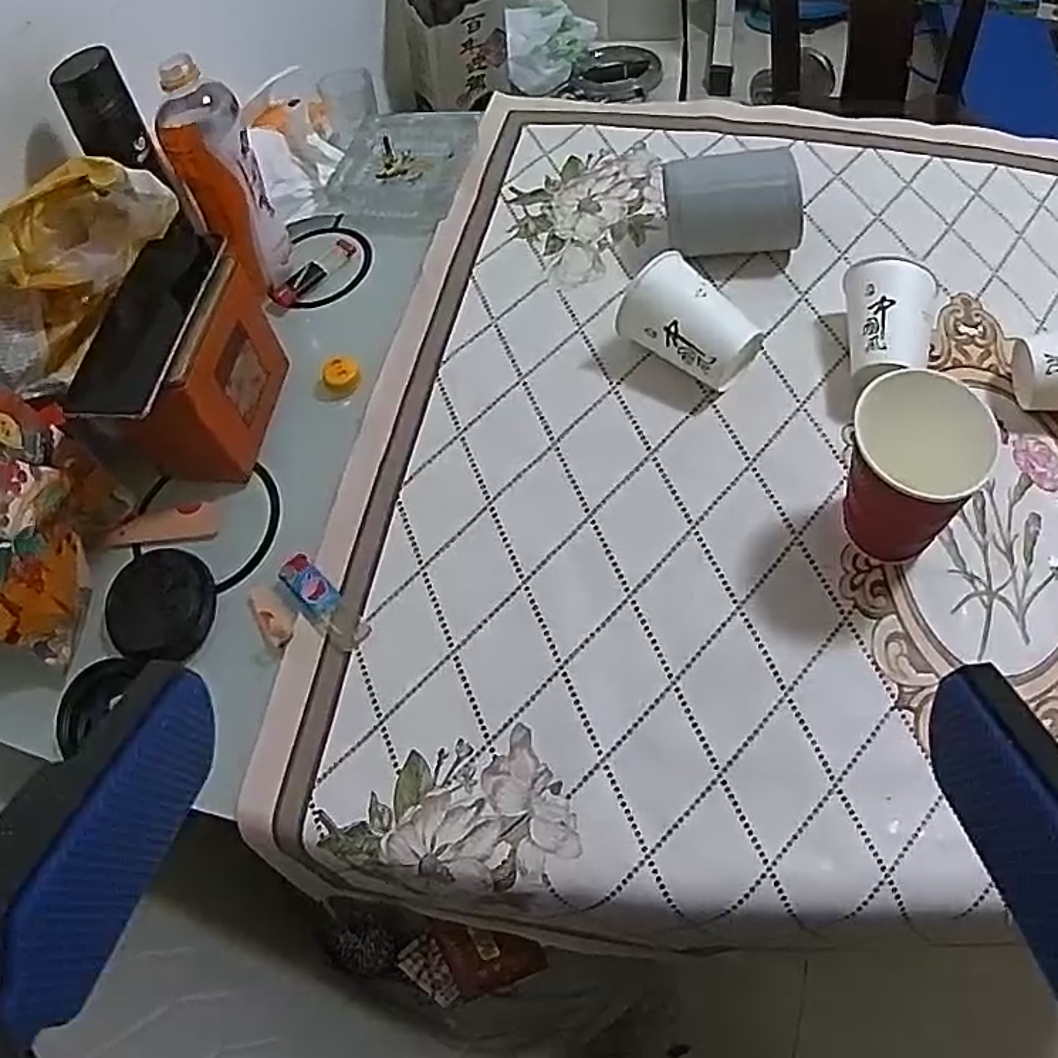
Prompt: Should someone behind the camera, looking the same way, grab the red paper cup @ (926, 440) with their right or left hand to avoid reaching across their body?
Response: right

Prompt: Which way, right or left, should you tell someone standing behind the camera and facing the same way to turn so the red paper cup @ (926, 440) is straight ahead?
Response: right

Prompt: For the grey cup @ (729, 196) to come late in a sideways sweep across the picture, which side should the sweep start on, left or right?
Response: left

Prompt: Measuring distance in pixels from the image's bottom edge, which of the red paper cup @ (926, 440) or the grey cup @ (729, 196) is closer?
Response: the red paper cup

